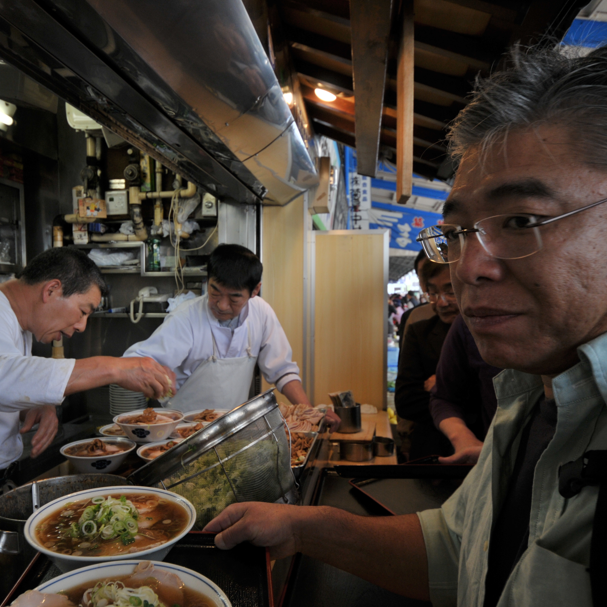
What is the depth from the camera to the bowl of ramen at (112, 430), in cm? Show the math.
Edges: (98, 431), (125, 432)
Real size across the view ~ 13.7 cm
Apparent size = sqrt((125 - 98)**2 + (432 - 431)**2) = 27 px
Focal length ~ 480 px
Distance from the camera = focal length * real size / apparent size = 480 * 13.7 / 27 = 243.6 cm
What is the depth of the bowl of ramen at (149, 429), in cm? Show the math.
Edges: (117, 425), (182, 415)
Real size across the view ~ 29.2 cm
Apparent size = sqrt((182 - 117)**2 + (425 - 415)**2) = 66 px
Distance from the camera = focal length * real size / apparent size = 480 * 29.2 / 66 = 212.4 cm
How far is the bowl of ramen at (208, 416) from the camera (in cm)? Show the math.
Edges: (182, 420), (229, 411)
Real size across the view ~ 25.5 cm
Apparent size = sqrt((229 - 182)**2 + (420 - 411)**2) = 48 px
Distance from the camera = focal length * real size / apparent size = 480 * 25.5 / 48 = 255.0 cm
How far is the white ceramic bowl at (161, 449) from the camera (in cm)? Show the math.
Edges: (138, 449), (184, 439)
Real size across the view ~ 20.1 cm
Apparent size = sqrt((184 - 138)**2 + (449 - 439)**2) = 47 px
Distance from the camera = focal length * real size / apparent size = 480 * 20.1 / 47 = 205.3 cm
